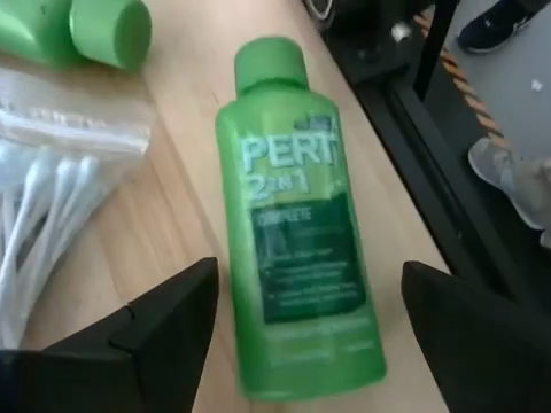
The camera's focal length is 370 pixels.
Ranking point column 101, row 328 and point column 373, row 91 by depth, the farther comes out as point column 373, row 91.
From the lens, the green bottle at pixel column 297, row 218 is about 9.4 cm away.
From where the picture was taken, point column 0, row 46 is about 11.9 cm away.
Of the two, point column 157, row 347 and point column 347, row 251, the one nearest the camera is point column 157, row 347.
The camera's distance to point column 522, row 79 is greater than its distance to point column 163, row 102 by 95.8 cm.
